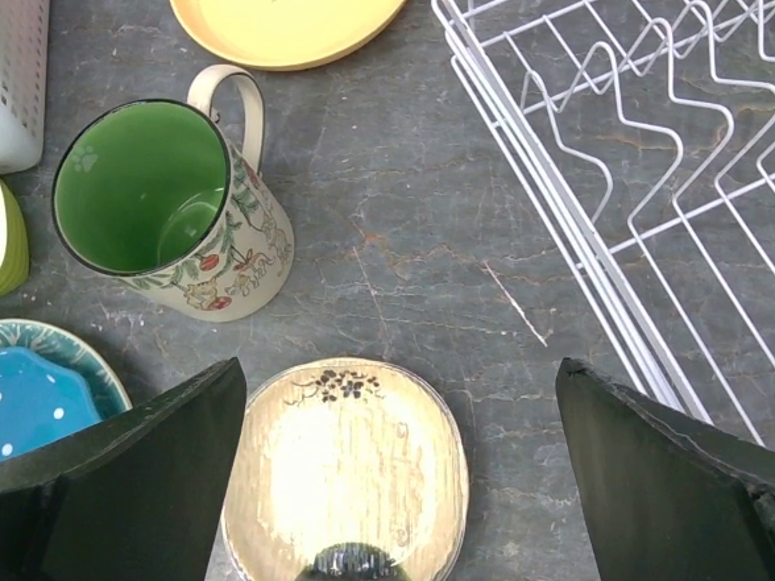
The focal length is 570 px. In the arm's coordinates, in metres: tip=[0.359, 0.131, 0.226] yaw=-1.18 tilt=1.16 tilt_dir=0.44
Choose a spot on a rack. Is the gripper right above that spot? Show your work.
Rack: pixel (641, 227)
Spot straight below the gripper: (440, 424)
Error right in the image ≈ 0.132 m
Error up in the image ≈ 0.127 m
Image right, in the arm's axes = (cos(yaw), sin(yaw)) = (cos(-1.18), sin(-1.18)) = (0.381, -0.925)
Image up, in the arm's axes = (-sin(yaw), cos(yaw)) = (0.925, 0.381)
Move = error right · image right + error up · image up = 0.132 · (0.381, -0.925) + 0.127 · (0.925, 0.381) = (0.168, -0.074) m
Goal = tip + move = (0.359, 0.131) + (0.168, -0.074) = (0.527, 0.057) m
Length of the move = √(0.168² + (-0.074)²) = 0.184 m
Lined up (within 0.02 m)? 0.184 ≥ 0.02, so no
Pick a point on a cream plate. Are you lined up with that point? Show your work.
Cream plate: pixel (344, 484)
Spot straight below the gripper: (440, 424)
Error right in the image ≈ -0.060 m
Error up in the image ≈ -0.034 m
Image right, in the arm's axes = (cos(yaw), sin(yaw)) = (cos(-1.18), sin(-1.18)) = (0.381, -0.925)
Image up, in the arm's axes = (-sin(yaw), cos(yaw)) = (0.925, 0.381)
Move = error right · image right + error up · image up = -0.060 · (0.381, -0.925) + (-0.034) · (0.925, 0.381) = (-0.054, 0.043) m
Goal = tip + move = (0.359, 0.131) + (-0.054, 0.043) = (0.305, 0.174) m
Length of the move = √((-0.054)² + 0.043²) = 0.069 m
Lined up (within 0.02 m)? 0.069 ≥ 0.02, so no
